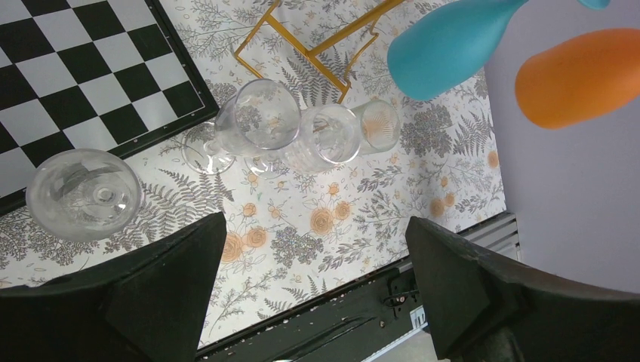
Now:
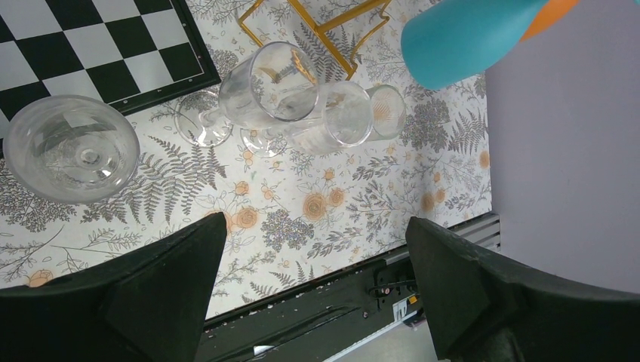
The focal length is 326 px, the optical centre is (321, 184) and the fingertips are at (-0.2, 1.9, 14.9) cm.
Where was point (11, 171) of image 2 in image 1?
[32, 215]
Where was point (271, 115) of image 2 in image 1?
[257, 146]
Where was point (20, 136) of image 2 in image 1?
[40, 185]
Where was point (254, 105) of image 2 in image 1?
[241, 138]
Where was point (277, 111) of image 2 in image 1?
[264, 142]
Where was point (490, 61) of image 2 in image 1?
[471, 69]
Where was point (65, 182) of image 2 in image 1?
[84, 220]
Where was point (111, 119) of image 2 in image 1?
[116, 163]
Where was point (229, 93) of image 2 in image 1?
[222, 126]
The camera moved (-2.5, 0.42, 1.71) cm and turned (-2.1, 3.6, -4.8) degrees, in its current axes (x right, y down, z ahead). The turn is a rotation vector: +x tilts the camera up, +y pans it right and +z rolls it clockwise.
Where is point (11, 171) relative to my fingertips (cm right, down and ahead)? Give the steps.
Match in image 1: (32, 215)
Lens distortion: small, but the parallax is too slight for a reliable depth
Estimated depth ≈ 14.5 cm
Right of the camera ≈ -14.0 cm
Down from the camera ≈ -0.6 cm
From the fingertips = (right, down, depth) - fingertips = (-14.0, -0.6, 14.5) - (-0.2, 1.9, 14.9) = (-13.8, -2.5, -0.4) cm
If I closed now, would that point be between the fingertips? no
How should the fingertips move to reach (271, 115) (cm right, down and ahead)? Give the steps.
Match in image 1: (257, 146)
Lens distortion: small
Without the rotation = (257, 146) rotated by (2.1, -3.6, 4.8) degrees = (239, 127)
Shift in x = 239 - 271 = -32 px
Pixels from centre = 239 - 321 = -82 px
Depth = (focal length × move right - pixels from centre × move ahead) / shift = (326 × (-2.5) - (-82) × 1.71) / (-32) = (-815 - (-140.22)) / (-32) = -674.78 / (-32) = 21.1 cm
Right of the camera = (x - centre x) × depth / focal length = (271 - 321) × 21.1 / 326 = -3.2 cm
Down from the camera = (y - centre y) × depth / focal length = (115 - 184) × 21.1 / 326 = -4.5 cm
From the fingertips = (right, down, depth) - fingertips = (-3.2, -4.5, 21.1) - (-0.2, 1.9, 14.9) = (-3.0, -6.4, 6.2) cm
If I closed now, would that point be between the fingertips? no
